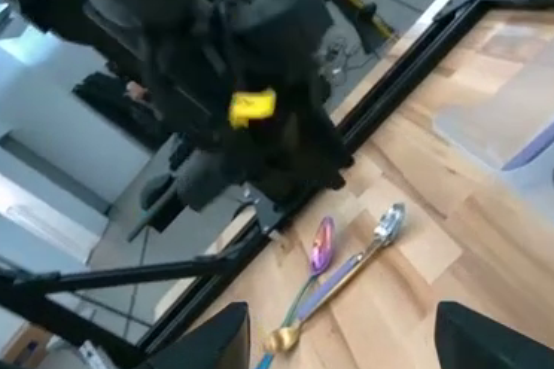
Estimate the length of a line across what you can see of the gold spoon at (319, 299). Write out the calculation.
True span ~ 20.3 cm
Endpoints: (270, 351), (404, 211)
Apparent span = sqrt((404 - 270)**2 + (351 - 211)**2) = 194 px
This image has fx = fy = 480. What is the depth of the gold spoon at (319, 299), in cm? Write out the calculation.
Distance from the camera = focal length * true span / apparent span = 480 * 20.3 / 194 = 50.2 cm
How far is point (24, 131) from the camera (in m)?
5.065
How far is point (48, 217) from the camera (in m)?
4.963
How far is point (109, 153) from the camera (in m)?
5.306
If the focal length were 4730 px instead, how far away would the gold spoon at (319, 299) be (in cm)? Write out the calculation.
Distance from the camera = focal length * true span / apparent span = 4730 * 20.3 / 194 = 494.9 cm
